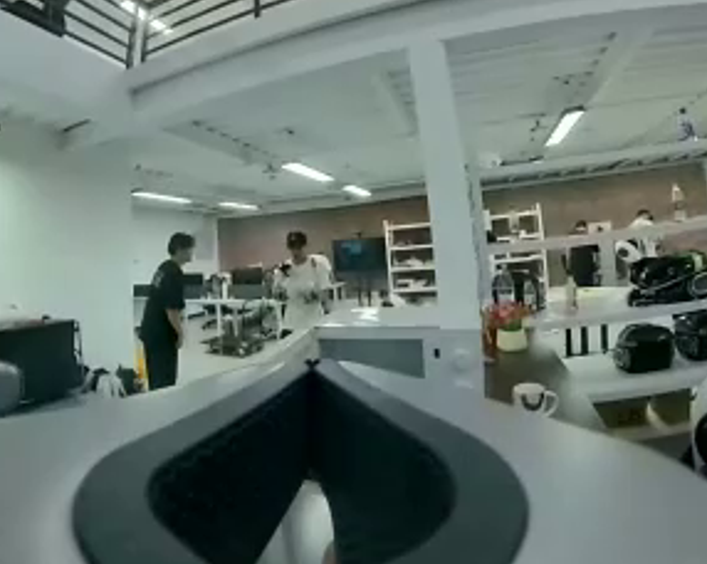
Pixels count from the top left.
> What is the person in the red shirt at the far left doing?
The person at the far left is wearing black, not red, and is standing.
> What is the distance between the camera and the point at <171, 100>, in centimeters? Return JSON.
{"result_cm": 229}
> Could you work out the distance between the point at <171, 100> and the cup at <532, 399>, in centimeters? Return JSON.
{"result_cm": 274}
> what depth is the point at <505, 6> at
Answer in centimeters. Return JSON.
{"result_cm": 156}
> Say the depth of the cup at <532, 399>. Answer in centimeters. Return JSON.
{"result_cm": 80}
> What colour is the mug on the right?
The mug is white with a dark marking.
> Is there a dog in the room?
No, there is no dog in view.
